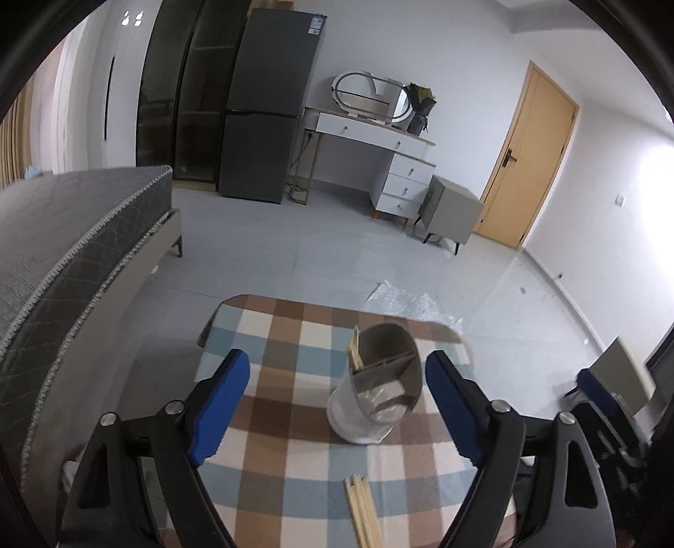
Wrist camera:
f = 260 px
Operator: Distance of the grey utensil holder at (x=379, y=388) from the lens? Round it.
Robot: 0.4 m.
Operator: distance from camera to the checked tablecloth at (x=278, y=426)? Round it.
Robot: 0.4 m.
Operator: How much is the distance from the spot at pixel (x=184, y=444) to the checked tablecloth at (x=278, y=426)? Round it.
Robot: 0.3 m.
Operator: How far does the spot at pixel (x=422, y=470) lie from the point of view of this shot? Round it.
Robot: 0.3 m.
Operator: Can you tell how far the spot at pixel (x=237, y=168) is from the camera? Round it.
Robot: 1.5 m.
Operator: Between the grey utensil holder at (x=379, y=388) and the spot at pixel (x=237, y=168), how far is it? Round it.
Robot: 1.7 m.
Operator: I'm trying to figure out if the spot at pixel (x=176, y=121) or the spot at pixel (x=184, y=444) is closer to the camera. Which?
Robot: The spot at pixel (x=184, y=444).
